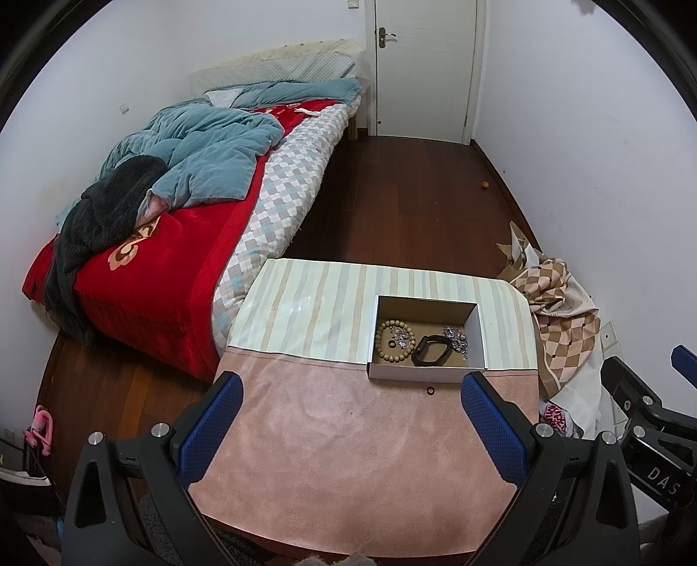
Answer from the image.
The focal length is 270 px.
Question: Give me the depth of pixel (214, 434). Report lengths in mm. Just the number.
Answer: 76

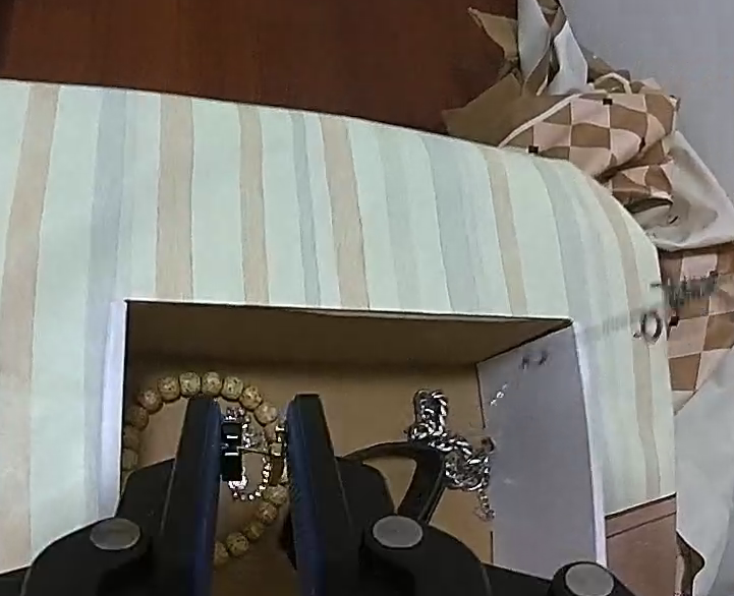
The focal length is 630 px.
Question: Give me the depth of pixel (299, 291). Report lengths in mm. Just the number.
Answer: 279

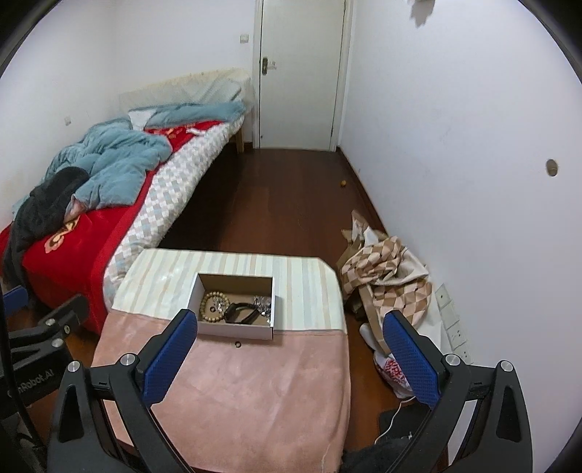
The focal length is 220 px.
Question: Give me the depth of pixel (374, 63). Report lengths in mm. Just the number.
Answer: 1146

